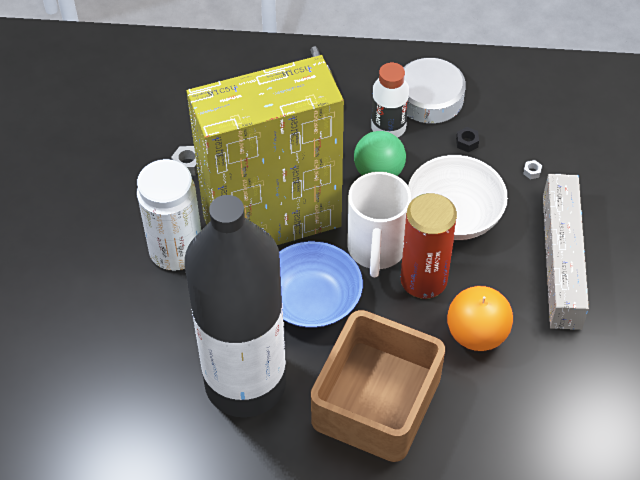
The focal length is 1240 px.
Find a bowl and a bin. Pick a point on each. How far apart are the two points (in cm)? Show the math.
Bowl: pixel (318, 284), depth ≈ 140.1 cm
Bin: pixel (377, 385), depth ≈ 132.8 cm
Difference in the image plane ≈ 12.3 cm
Depth difference = 140.1 - 132.8 = 7.3 cm
Total distance = √(difference in the image plane² + depth difference²) = √(12.3² + 7.3²) = 14.3 cm
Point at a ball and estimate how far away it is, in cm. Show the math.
Pixel: (379, 154)
Edge pixels: (354, 153), (405, 153)
Size in the image = 405 - 354 = 51 px
Physical size ≈ 6.0 cm
Distance = focal length · physical size / size in the image = 1240 · 6.0 / 51 = 145.9 cm
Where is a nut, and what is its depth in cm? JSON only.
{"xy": [467, 144], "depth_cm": 150.4}
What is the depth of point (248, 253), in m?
1.106
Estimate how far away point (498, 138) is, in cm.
152.7
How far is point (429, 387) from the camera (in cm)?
126.7
